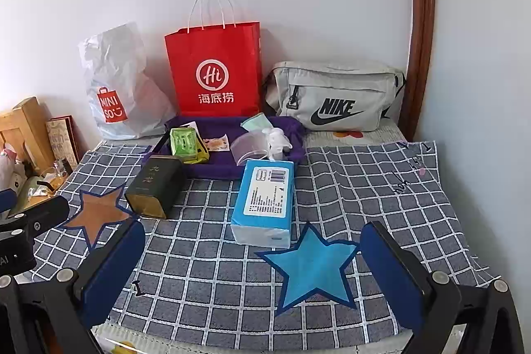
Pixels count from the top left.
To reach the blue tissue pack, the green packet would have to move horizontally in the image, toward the right.
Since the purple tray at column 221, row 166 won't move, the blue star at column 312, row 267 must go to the left in the image to meet it.
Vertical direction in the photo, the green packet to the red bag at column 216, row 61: up.
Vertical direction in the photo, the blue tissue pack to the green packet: up.
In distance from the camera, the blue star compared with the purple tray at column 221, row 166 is closer.
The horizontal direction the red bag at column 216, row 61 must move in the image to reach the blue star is right.
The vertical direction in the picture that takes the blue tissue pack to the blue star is down.
